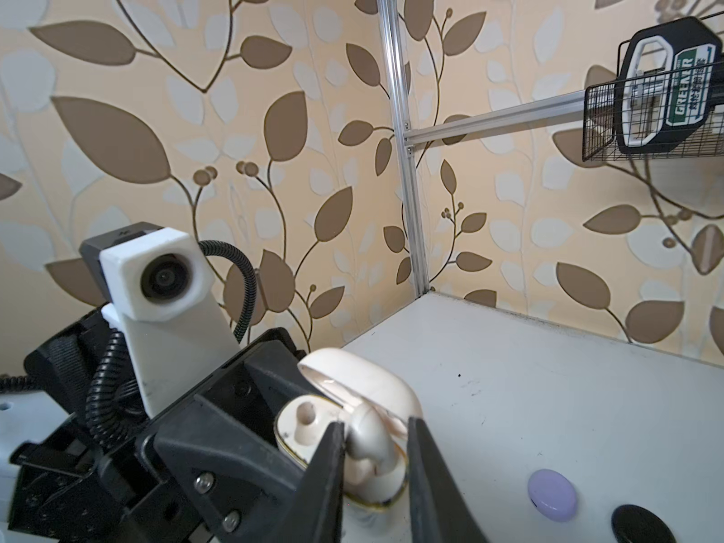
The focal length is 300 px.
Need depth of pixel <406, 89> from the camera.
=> about 79.2 cm
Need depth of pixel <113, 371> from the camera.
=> about 16.2 cm
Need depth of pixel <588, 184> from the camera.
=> about 54.4 cm
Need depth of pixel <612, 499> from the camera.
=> about 33.5 cm
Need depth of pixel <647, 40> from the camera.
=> about 32.5 cm
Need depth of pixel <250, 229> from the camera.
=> about 63.2 cm
